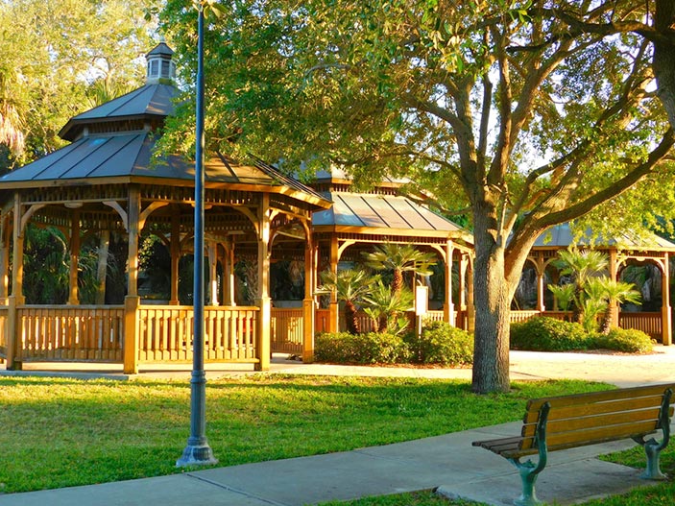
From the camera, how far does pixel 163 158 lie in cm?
1595

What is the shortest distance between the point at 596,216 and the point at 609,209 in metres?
0.31

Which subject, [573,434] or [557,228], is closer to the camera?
[573,434]

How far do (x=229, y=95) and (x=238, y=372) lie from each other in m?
6.35

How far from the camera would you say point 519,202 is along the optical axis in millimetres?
13675

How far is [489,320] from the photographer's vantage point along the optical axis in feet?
44.7

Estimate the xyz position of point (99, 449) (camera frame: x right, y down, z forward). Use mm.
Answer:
(-2752, 2275, 8828)

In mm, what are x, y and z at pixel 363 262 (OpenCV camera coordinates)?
(976, 362, 28818)

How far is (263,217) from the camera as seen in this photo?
54.9 ft

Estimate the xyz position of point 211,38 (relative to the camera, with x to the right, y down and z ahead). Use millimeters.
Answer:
(-2113, -3596, 12840)

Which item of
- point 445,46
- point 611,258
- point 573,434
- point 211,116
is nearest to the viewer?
point 573,434

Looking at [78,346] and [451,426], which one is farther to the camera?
[78,346]

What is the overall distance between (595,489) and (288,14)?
8591 mm

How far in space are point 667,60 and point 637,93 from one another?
4635mm

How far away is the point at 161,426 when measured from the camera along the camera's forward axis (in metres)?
10.8

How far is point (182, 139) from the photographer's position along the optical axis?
13844 millimetres

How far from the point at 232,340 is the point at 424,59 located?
8.06 metres

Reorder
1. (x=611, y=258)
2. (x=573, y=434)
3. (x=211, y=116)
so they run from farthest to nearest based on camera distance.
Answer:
1. (x=611, y=258)
2. (x=211, y=116)
3. (x=573, y=434)

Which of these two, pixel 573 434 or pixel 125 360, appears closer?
pixel 573 434

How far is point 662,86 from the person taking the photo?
8904 mm

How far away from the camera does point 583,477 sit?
7510mm

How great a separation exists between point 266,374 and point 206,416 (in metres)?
4.72

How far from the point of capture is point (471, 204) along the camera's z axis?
14.4 metres
